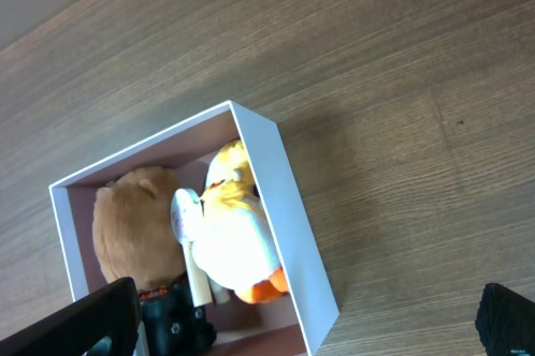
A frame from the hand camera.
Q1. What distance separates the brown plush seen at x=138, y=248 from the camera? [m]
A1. 0.285 m.

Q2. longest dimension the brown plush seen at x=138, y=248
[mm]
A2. 104 mm.

